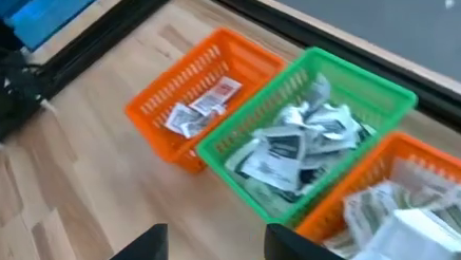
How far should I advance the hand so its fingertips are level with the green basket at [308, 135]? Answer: 16.9 cm ahead.
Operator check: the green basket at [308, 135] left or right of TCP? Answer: That's right.
